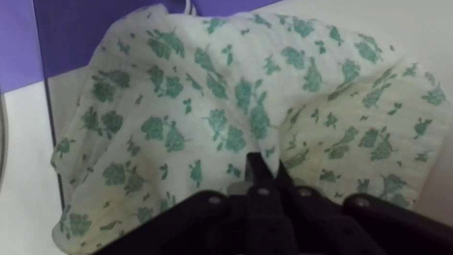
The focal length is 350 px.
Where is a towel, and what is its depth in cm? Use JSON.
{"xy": [199, 112], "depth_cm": 18.0}
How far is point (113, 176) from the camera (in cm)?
18.6
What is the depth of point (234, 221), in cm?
12.2
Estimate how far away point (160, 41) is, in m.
0.18
